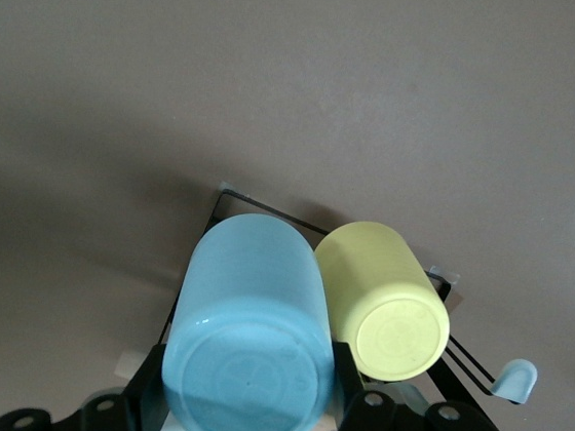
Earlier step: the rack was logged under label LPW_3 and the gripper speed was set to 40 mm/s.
What's the camera's distance to the yellow cup at pixel [382, 314]? 19.8 cm.
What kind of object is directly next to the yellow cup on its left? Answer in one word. Cup
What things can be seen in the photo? Two cups, a black rack, a wall
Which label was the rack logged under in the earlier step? The rack was logged under label LPW_3.
Compute the norm of the vector from the yellow cup at pixel [382, 314] to point [448, 306]. 22.3 cm.
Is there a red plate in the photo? No, there is no red plate in view.
How much deeper does point [140, 161] sit in the image than point [191, 395]? 20.6 cm.
